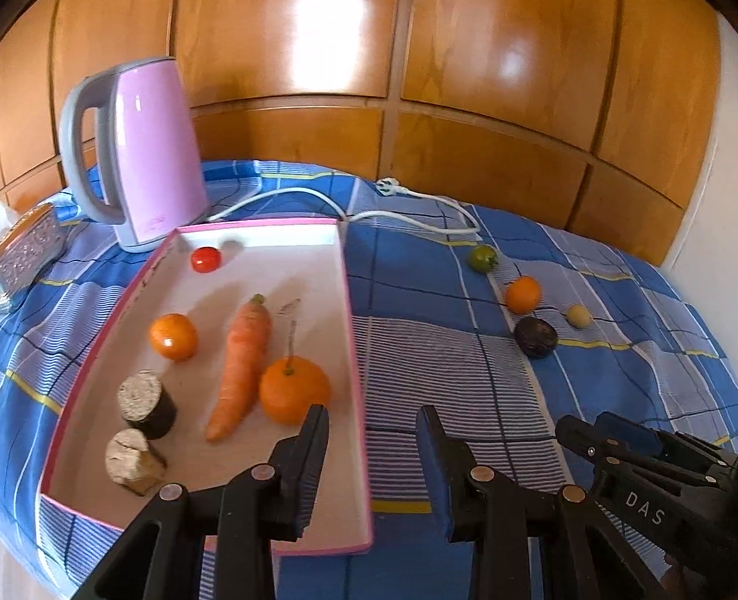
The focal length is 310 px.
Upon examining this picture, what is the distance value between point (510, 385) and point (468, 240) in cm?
22.5

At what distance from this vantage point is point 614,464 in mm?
83

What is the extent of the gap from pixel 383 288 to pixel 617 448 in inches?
9.07

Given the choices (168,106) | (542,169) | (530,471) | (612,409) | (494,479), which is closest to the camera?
(494,479)

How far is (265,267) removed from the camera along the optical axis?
29.3cm

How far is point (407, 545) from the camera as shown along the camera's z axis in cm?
11.8

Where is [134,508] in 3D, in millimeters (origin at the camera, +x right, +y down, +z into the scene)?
(-132, 110, 105)

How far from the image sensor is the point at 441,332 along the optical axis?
0.252 metres

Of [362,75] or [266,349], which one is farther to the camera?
[362,75]

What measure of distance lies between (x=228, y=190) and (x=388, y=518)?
50.9cm

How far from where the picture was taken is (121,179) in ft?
0.818

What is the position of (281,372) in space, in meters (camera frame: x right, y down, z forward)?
(-0.047, 0.038, 0.158)

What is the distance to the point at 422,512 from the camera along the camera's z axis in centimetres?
13.3

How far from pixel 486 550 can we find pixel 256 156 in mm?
567

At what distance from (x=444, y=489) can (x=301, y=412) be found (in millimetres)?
102

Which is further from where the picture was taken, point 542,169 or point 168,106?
point 542,169

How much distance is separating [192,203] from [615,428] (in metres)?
0.478

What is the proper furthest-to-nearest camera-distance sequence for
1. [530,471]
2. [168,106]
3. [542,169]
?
[542,169] → [168,106] → [530,471]

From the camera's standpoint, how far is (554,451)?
0.166 m

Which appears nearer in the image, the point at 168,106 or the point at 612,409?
the point at 612,409

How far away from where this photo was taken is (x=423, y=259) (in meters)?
0.337

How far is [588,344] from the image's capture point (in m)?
0.263

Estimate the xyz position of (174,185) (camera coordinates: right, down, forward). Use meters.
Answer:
(-0.231, -0.143, 0.302)
